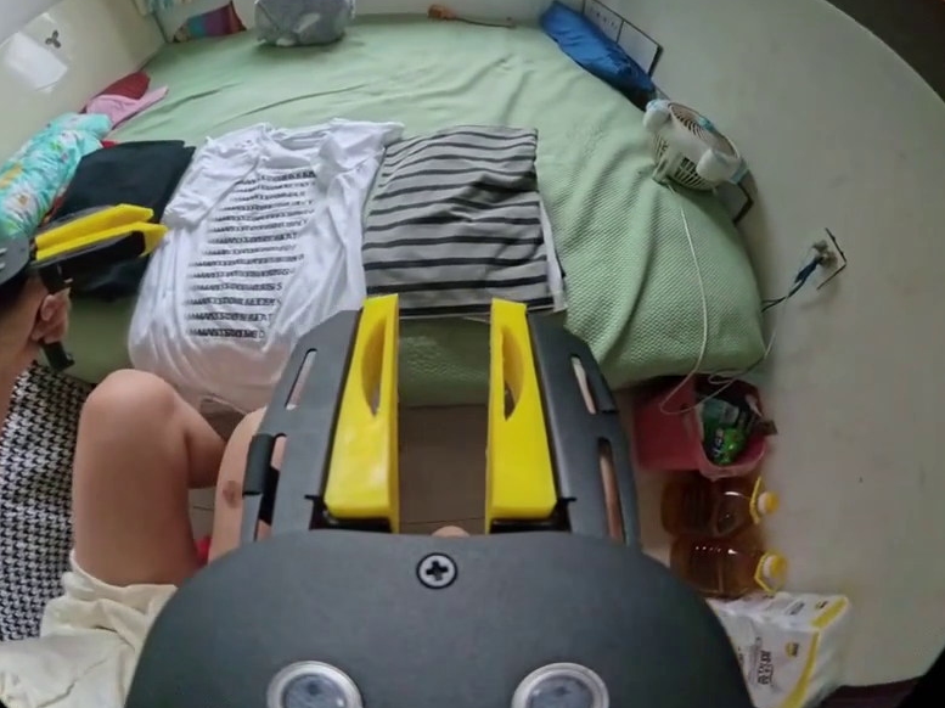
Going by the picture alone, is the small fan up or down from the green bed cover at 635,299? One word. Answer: up
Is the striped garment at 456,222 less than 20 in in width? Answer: yes
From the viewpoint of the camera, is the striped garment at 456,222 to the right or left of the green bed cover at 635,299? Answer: left
